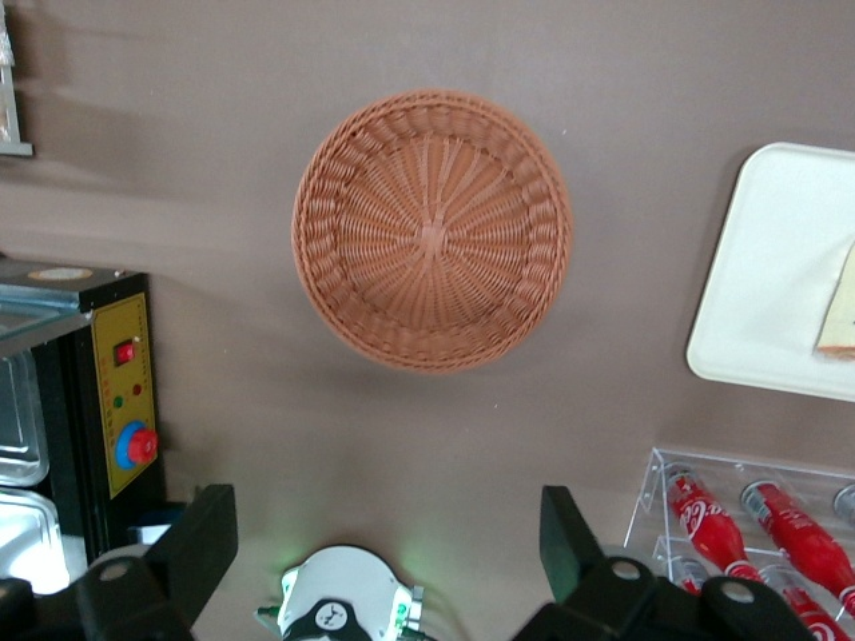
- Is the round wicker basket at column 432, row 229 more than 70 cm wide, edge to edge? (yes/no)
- No
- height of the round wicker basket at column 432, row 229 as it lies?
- I'd say 5.5 cm.
